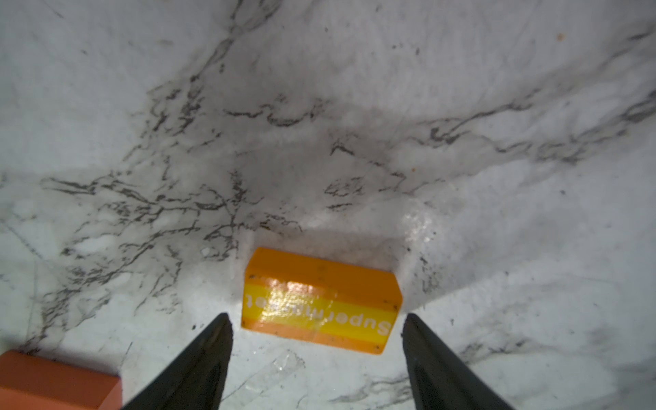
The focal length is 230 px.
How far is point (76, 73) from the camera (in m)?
0.074
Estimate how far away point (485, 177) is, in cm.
8.0
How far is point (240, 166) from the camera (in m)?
0.082
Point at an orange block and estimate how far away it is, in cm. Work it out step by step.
Location: (321, 301)
Endpoints: (244, 287), (397, 316)
Apparent size = √((397 − 244)² + (316 − 287)²) = 156 px
True size ≈ 5.7 cm
Distance = focal length × true size ÷ apparent size = 230 × 5.7 ÷ 156 = 8.4 cm
